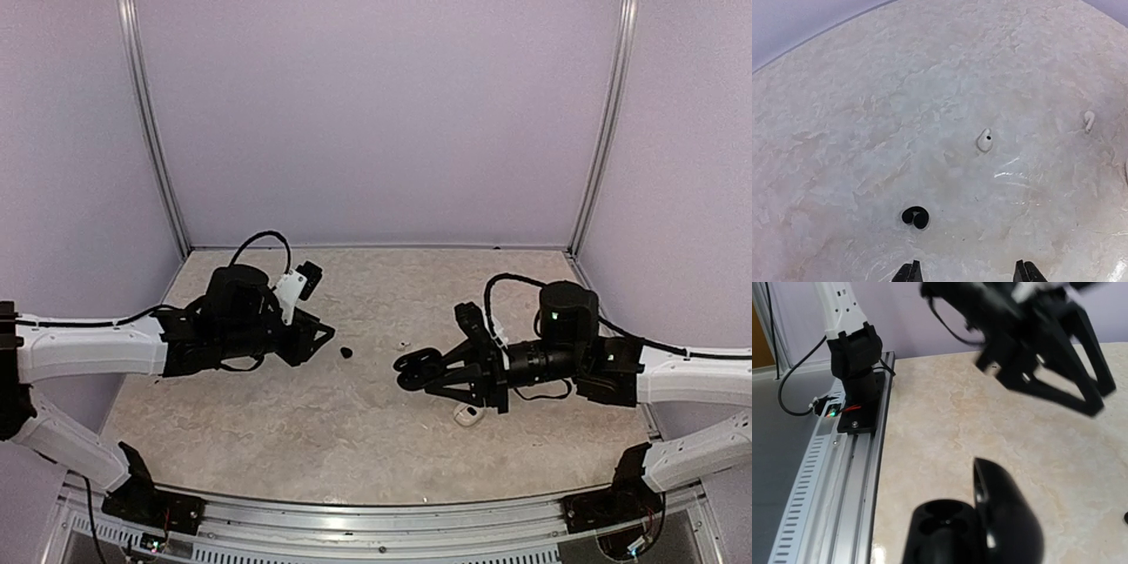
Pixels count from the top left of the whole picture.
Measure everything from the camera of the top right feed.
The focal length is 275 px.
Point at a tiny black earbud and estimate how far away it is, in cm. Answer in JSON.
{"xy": [916, 217], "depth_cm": 25.8}
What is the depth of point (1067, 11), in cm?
53.1
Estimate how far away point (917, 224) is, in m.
0.255
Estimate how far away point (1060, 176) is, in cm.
30.2
